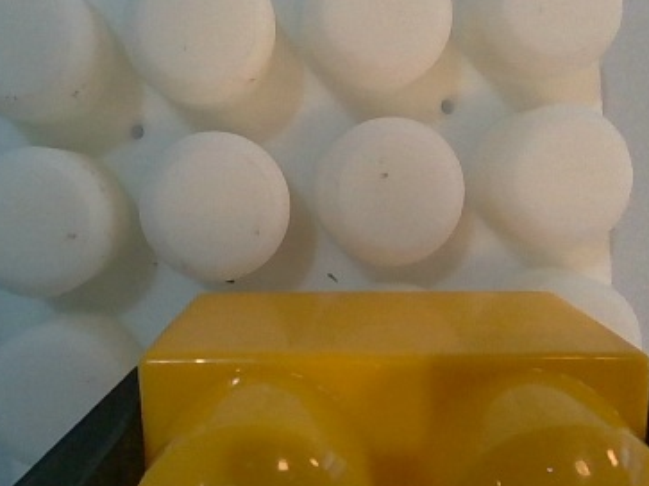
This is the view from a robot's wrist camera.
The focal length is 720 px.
The yellow block @ 390,377 — depth?
A: 3.9 centimeters
B: 7.8 centimeters
Answer:
B
Estimate depth: the point at 421,86.
A: 19.9 centimeters
B: 13.4 centimeters
C: 29.5 centimeters
D: 9.0 centimeters
Answer:
B
Which of the point at 640,476 and the point at 517,247 is the camera farther from?
A: the point at 640,476
B: the point at 517,247
Answer:
B
What's the camera's distance to the point at 238,274?
A: 24.4 centimeters
B: 12.5 centimeters
Answer:
B
How far is the point at 319,18 from me, looking through this camera?
A: 12.2 centimeters
B: 20.0 centimeters
Answer:
A
What depth does the camera see the point at 301,365 at?
A: 4.8 centimeters
B: 3.0 centimeters
C: 7.8 centimeters
Answer:
C
I'm wondering how far the yellow block @ 390,377 is from the point at 517,247.
A: 6.3 centimeters
B: 9.3 centimeters
Answer:
A
